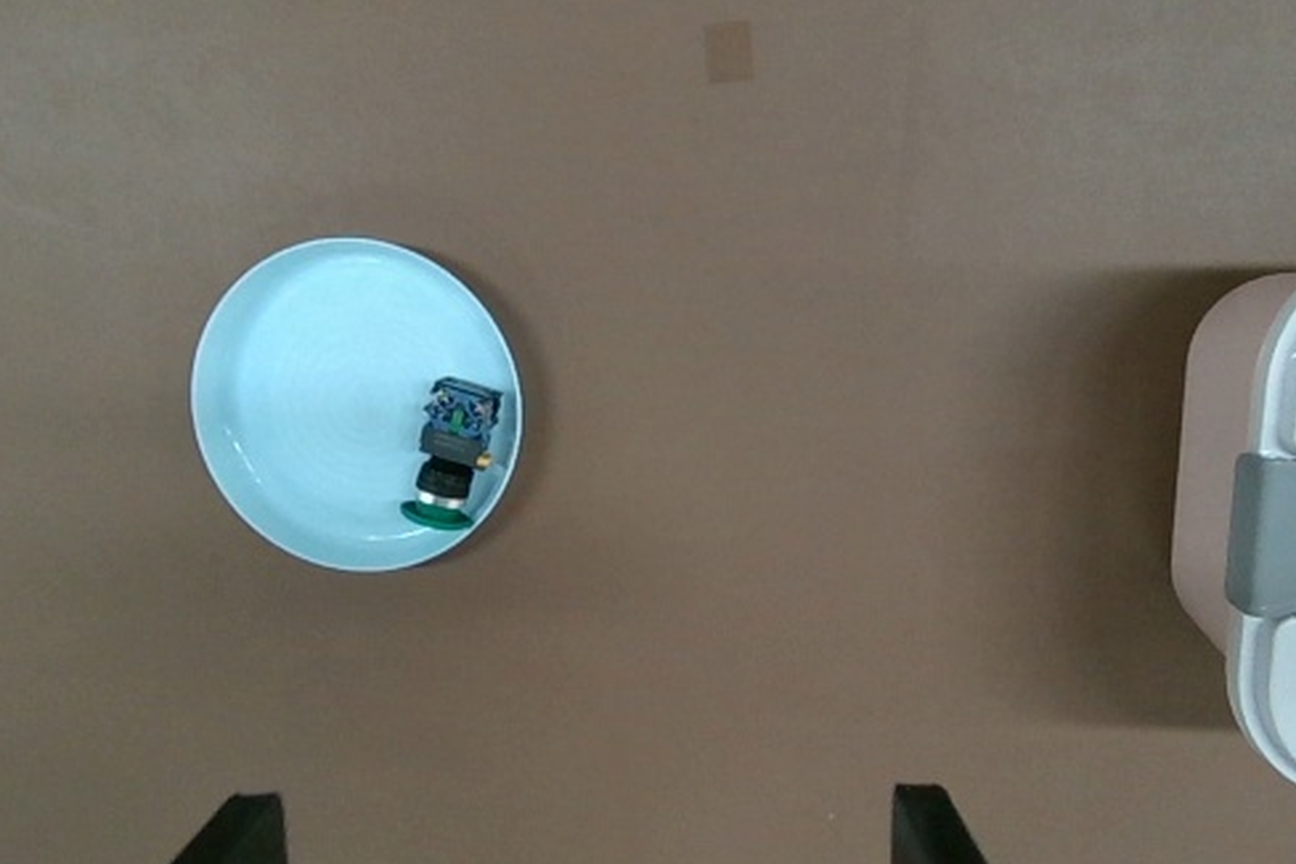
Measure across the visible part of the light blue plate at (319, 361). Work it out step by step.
True size ≈ 18.2 cm
Opposite edges: (356, 239), (356, 568)
Size in pixels = 568 − 239 = 329 px
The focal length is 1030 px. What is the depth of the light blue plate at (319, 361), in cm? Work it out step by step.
Depth = focal length × true size ÷ size in pixels = 1030 × 18.2 ÷ 329 = 57.0 cm
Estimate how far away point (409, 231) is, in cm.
55.6
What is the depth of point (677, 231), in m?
0.55
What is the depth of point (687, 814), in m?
0.60
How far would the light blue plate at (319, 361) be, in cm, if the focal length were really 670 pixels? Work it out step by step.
Depth = focal length × true size ÷ size in pixels = 670 × 18.2 ÷ 329 = 37.1 cm
